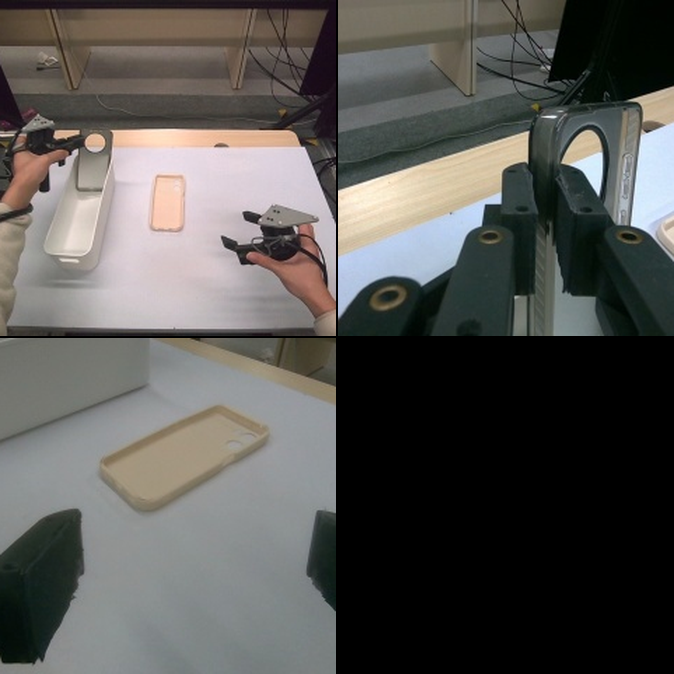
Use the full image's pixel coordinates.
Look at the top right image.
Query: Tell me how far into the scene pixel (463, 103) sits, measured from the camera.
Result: 173.6 centimeters.
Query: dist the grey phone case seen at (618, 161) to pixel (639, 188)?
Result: 20.5 centimeters.
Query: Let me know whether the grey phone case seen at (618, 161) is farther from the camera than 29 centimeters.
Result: No.
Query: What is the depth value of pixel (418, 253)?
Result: 24.8 centimeters.
